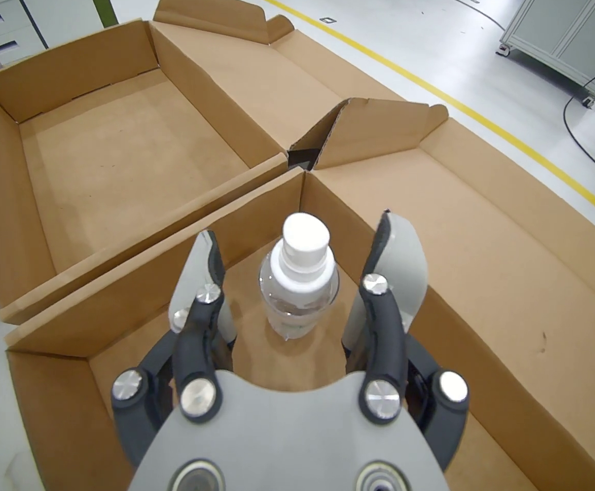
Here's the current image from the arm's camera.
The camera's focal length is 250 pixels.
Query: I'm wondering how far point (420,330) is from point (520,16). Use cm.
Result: About 296.6 centimetres.
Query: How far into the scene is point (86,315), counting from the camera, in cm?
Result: The depth is 14.8 centimetres.
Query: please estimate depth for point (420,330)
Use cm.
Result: The depth is 17.7 centimetres.
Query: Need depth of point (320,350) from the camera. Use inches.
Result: That's 7.6 inches.
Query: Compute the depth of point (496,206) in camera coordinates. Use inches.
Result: Depth: 10.6 inches.
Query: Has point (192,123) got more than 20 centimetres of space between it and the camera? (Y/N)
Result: Y
